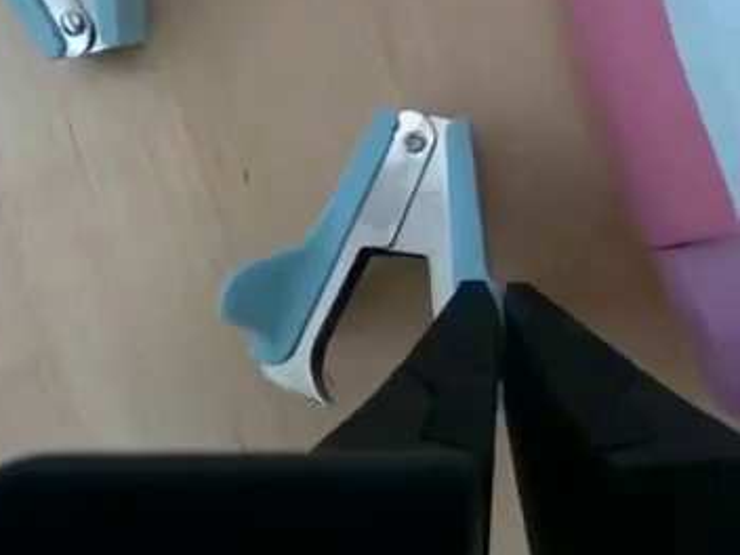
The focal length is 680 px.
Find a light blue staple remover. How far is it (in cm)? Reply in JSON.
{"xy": [404, 209], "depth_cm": 12.7}
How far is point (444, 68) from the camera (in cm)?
13.6
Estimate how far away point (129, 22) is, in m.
0.143
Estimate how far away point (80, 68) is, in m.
0.152
